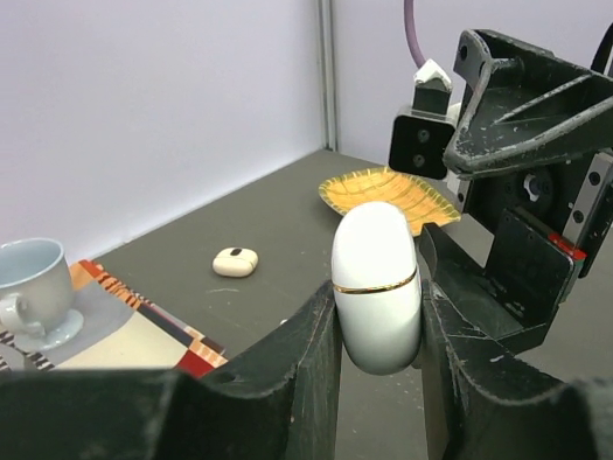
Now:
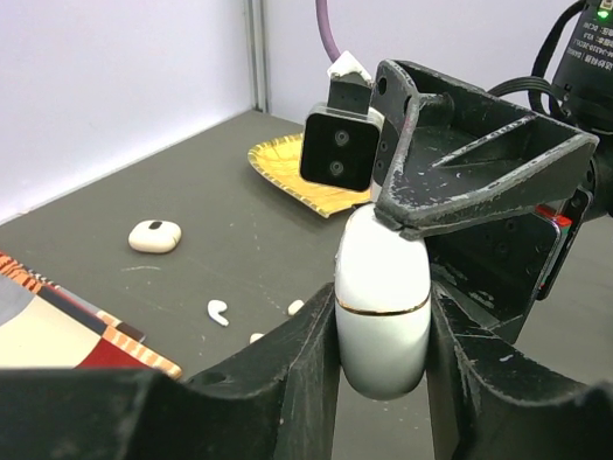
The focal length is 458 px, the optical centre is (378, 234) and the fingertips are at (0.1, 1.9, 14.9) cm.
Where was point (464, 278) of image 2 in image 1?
[503, 290]
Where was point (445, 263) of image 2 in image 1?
[490, 277]
